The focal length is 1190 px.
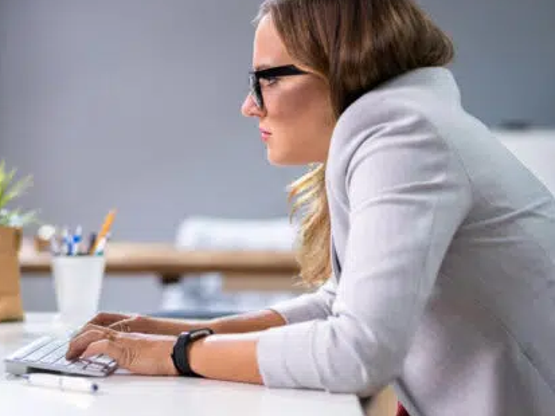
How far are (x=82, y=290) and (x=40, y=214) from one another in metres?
3.19

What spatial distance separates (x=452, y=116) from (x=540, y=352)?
0.96ft

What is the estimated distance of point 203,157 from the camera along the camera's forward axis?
5.26 metres

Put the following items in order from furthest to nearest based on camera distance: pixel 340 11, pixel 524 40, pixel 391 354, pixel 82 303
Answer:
1. pixel 524 40
2. pixel 82 303
3. pixel 340 11
4. pixel 391 354

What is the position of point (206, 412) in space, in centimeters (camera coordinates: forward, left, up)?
(118, 7, -21)

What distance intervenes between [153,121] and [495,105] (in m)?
1.50

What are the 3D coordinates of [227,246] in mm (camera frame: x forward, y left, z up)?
(4721, 198, -153)

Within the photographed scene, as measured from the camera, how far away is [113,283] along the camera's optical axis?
531 centimetres

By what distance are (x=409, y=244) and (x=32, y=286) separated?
13.9 feet

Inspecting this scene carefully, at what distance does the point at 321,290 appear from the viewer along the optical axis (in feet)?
5.85

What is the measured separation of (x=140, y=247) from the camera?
12.7ft

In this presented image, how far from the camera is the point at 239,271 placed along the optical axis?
11.1 ft

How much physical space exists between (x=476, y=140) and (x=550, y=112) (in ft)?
12.9

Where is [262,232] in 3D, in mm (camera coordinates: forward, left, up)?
(4895, 61, -103)

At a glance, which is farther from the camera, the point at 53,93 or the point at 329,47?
the point at 53,93

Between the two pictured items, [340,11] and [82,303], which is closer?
[340,11]

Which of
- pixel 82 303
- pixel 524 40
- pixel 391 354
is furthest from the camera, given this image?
pixel 524 40

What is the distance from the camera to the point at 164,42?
526 centimetres

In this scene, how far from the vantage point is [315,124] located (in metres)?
1.57

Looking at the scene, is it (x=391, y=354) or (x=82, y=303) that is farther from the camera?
(x=82, y=303)

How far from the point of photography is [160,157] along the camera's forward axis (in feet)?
17.3

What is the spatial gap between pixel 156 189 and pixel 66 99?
0.56 metres

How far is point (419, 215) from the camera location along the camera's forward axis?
1.26 metres
